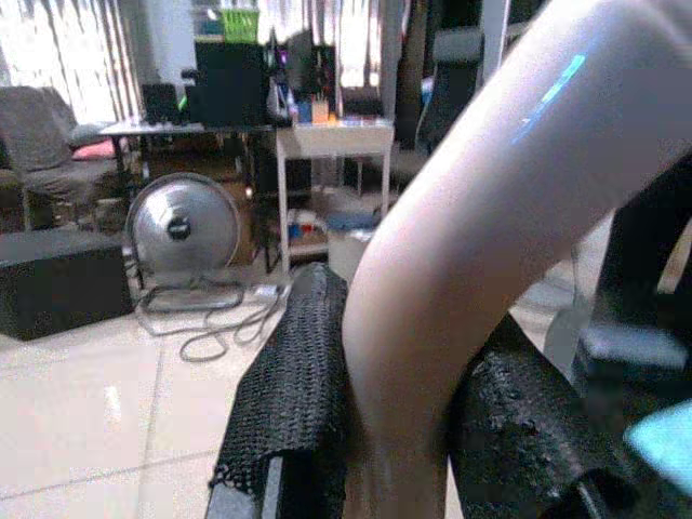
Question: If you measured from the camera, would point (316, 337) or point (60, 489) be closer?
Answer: That's point (316, 337).

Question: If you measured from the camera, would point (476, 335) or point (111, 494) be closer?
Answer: That's point (476, 335).

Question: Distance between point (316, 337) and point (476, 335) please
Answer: 0.024 m or so.

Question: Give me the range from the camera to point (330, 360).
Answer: It's about 0.064 m away.

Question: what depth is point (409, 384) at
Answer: The camera is 0.065 m from point (409, 384).

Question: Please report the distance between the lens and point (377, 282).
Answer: Maybe 0.065 m.

